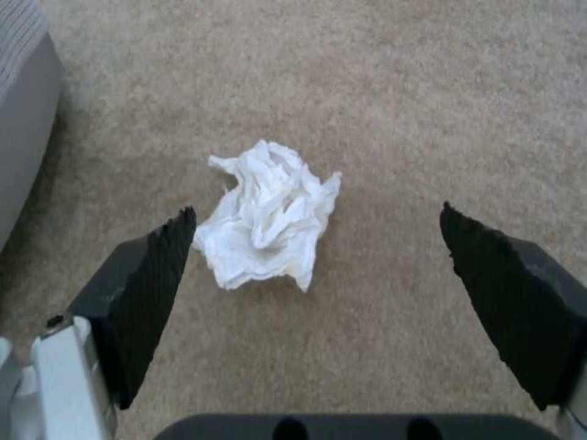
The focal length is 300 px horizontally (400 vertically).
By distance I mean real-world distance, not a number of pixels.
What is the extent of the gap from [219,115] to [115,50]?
0.181 meters

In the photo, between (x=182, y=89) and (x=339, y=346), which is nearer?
(x=339, y=346)

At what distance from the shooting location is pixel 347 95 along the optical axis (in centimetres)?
28.1

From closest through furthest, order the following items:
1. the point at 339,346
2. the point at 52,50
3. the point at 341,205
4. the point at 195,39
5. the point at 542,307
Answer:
the point at 542,307
the point at 339,346
the point at 341,205
the point at 52,50
the point at 195,39

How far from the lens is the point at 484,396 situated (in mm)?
166

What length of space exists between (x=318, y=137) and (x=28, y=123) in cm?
22.4

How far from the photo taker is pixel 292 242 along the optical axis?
180 mm

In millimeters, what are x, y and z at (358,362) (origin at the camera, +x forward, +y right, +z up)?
(182, 39, -66)

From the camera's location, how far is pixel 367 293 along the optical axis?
0.199 metres

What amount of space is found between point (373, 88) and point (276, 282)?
171mm

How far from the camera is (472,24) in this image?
1.060 ft

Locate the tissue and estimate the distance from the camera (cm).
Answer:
(269, 214), 19.3 cm

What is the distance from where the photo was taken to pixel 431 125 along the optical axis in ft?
0.837

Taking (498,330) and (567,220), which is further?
(567,220)

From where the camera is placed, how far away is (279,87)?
0.294 meters

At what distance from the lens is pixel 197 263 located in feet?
0.734

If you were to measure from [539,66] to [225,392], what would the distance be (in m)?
0.345

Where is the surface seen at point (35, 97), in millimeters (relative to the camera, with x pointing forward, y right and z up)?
(233, -204, 72)
